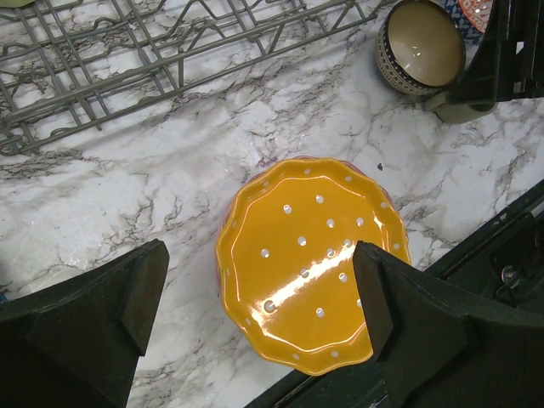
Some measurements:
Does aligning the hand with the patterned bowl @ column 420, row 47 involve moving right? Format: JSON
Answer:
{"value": true}
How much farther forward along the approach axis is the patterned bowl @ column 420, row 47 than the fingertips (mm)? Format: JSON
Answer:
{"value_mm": 354}
